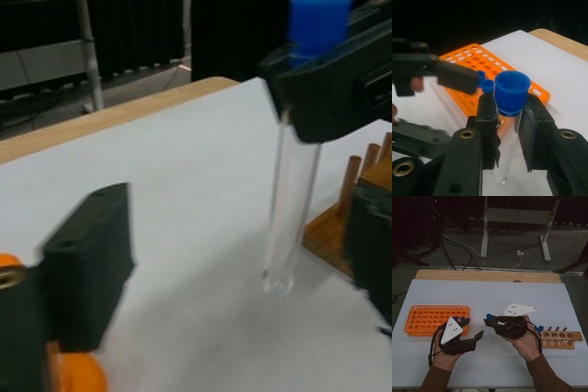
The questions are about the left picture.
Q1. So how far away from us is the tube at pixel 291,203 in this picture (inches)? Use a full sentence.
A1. Relative to the camera, the tube at pixel 291,203 sits at a depth of 5.2 inches.

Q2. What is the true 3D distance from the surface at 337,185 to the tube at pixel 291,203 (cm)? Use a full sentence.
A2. The segment joining the surface at 337,185 and the tube at pixel 291,203 has a length of 27.0 centimetres.

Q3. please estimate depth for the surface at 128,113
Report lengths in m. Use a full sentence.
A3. From the viewpoint of this photo, the surface at 128,113 is 0.555 metres away.

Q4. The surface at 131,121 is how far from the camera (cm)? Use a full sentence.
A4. Seen from the camera, the surface at 131,121 lies at a depth of 48.9 centimetres.

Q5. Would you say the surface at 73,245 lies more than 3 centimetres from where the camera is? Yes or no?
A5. yes

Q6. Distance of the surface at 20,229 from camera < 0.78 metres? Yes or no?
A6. yes

